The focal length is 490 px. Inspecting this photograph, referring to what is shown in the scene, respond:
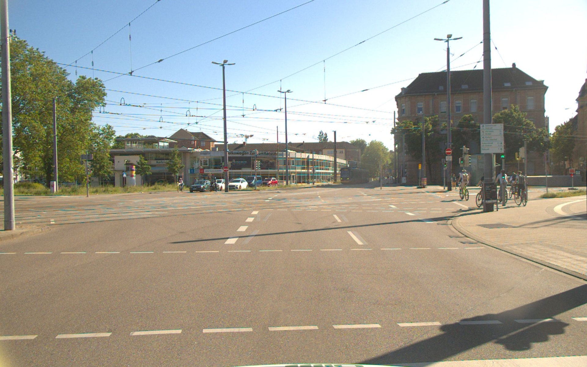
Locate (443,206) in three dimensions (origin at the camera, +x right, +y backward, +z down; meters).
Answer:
(7.53, -25.65, 1.28)

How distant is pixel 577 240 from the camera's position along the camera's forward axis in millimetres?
11860

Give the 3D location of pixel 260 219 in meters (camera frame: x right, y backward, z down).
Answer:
(-1.45, -18.79, 1.40)

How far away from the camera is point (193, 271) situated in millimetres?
8345

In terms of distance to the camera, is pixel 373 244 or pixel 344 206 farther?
pixel 344 206

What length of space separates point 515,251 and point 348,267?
171 inches

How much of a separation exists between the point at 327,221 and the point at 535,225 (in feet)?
22.3

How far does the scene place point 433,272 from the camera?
8438 millimetres

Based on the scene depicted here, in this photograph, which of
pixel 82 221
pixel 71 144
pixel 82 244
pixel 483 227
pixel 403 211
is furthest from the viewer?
pixel 71 144

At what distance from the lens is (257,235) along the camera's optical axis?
543 inches

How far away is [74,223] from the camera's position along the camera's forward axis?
1730cm

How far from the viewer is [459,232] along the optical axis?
1485 centimetres

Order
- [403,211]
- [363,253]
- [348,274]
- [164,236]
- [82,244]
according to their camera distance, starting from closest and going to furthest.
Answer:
[348,274] → [363,253] → [82,244] → [164,236] → [403,211]

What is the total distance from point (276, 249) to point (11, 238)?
6841 mm

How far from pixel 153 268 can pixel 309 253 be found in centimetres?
333

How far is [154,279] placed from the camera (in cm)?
767

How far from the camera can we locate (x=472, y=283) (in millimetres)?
7435

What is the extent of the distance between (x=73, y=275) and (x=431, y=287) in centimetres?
568

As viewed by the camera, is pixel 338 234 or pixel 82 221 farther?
pixel 82 221

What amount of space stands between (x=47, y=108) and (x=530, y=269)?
222ft

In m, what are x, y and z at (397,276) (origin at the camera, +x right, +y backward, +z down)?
(1.62, -8.04, 1.48)

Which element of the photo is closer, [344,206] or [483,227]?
[483,227]

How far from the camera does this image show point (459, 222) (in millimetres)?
17818
